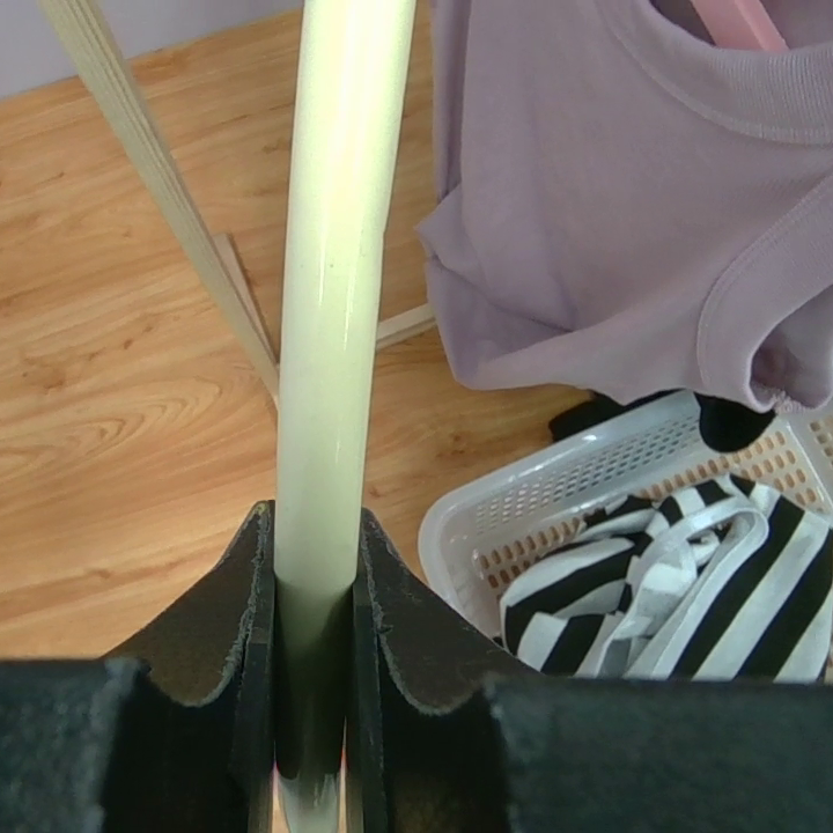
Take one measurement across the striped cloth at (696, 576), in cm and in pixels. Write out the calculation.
True span ≈ 22.1 cm
Edges: (522, 574), (832, 579)
Apparent span = sqrt((832 - 522)^2 + (579 - 574)^2) = 310 px
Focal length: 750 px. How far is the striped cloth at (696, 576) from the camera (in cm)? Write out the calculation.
Depth = focal length * true span / apparent span = 750 * 22.1 / 310 = 53.5 cm
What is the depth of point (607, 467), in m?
0.544
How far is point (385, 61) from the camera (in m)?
0.080
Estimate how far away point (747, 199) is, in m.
0.252
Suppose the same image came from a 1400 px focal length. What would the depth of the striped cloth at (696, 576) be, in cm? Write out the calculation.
Depth = focal length * true span / apparent span = 1400 * 22.1 / 310 = 99.8 cm
